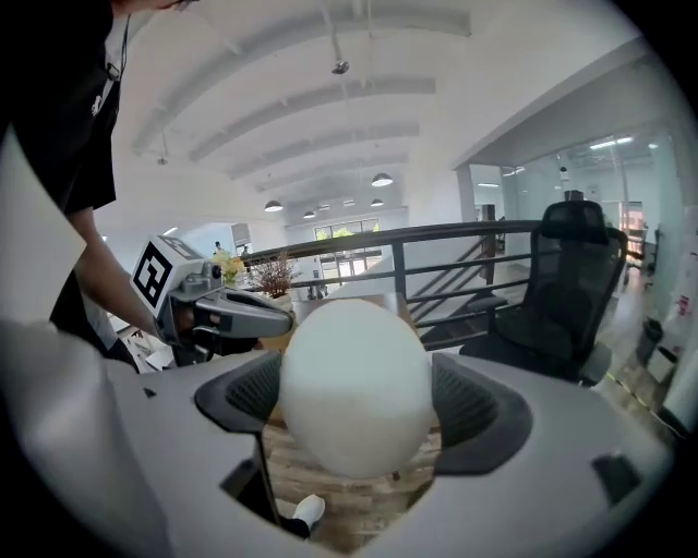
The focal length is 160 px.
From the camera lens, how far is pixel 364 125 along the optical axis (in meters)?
3.268

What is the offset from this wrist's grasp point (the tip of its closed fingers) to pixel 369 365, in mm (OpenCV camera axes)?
(15, -5, -27)

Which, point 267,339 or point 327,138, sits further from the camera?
point 327,138

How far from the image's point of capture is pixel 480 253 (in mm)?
2196

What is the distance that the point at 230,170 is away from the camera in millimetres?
3715

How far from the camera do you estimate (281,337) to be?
1.649 ft

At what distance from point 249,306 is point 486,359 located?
877mm

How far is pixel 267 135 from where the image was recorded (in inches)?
118.12

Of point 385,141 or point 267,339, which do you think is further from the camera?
point 385,141

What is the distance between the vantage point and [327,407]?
0.229 ft

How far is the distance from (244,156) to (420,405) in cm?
553.0

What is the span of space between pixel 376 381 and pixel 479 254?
2.913 m

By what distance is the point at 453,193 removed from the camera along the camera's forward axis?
3.038 meters

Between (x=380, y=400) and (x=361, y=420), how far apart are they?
0.014m

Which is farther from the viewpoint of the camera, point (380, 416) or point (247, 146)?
point (247, 146)

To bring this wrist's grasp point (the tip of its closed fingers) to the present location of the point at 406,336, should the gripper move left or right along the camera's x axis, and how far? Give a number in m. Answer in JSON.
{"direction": "right", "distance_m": 0.039}

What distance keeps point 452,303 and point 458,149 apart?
268.3cm

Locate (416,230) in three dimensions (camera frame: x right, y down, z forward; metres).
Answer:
(0.331, -0.231, 0.819)

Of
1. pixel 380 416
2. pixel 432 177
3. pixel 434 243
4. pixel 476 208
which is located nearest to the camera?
pixel 380 416

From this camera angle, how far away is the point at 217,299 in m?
0.152

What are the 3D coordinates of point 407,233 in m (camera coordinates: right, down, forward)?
(0.283, -0.212, 0.823)

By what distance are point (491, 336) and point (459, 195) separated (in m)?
3.309

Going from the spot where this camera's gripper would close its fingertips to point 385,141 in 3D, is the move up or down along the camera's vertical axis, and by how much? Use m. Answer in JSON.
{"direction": "up", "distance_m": 3.771}

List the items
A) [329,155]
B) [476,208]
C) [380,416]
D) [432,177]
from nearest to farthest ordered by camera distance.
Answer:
[380,416] < [476,208] < [432,177] < [329,155]

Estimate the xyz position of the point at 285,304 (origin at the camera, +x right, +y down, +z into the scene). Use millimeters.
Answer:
(-298, 133, 685)

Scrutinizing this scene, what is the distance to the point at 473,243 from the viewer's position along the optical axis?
2176 millimetres

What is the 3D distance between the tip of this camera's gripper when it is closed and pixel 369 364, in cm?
3.2
